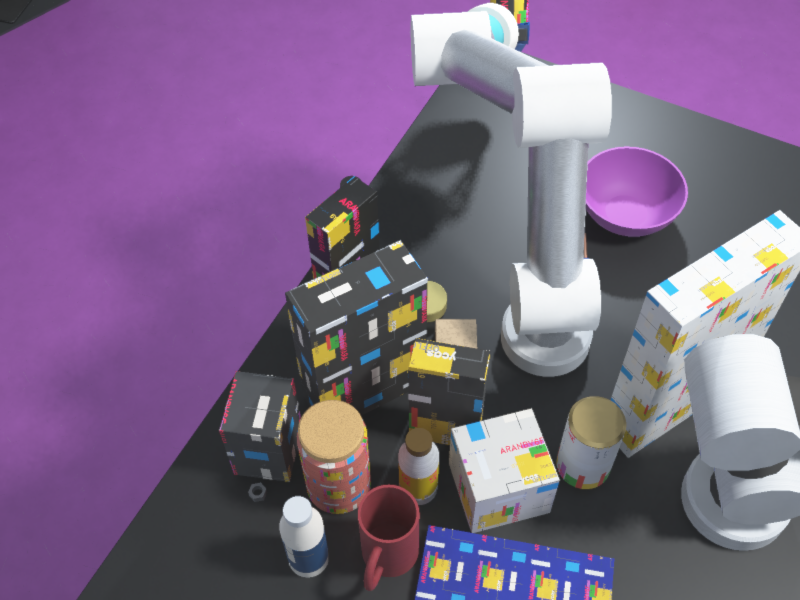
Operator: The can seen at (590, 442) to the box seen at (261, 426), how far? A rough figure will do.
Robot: 373 mm.
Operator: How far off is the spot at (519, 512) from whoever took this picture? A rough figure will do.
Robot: 1187 mm.
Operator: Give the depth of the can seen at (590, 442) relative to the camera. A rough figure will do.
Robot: 1135 mm.
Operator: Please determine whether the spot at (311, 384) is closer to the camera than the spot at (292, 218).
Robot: Yes.
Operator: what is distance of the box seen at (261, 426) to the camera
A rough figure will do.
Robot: 1151 mm.
